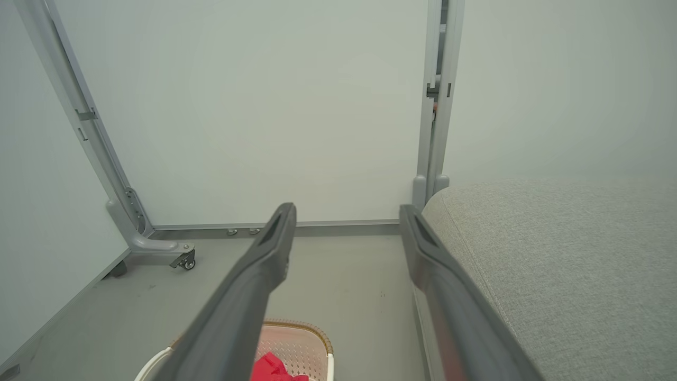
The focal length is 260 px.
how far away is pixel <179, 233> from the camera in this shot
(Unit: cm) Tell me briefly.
The estimated depth of pixel <179, 233> from the camera is 94.3 cm.

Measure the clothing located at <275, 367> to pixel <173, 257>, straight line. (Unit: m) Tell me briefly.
Measured in 3D, the distance from the clothing located at <275, 367> to pixel <173, 257> is 0.547 m.

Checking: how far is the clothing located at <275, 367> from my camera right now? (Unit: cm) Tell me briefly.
The z-distance from the camera to the clothing located at <275, 367> is 44.2 cm.

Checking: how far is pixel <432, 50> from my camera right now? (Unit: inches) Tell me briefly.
From the viewpoint of this photo, pixel <432, 50> is 24.6 in away.

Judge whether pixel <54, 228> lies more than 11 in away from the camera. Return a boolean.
true

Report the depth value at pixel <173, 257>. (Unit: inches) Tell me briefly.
Pixel <173, 257> appears at a camera distance of 31.5 in.

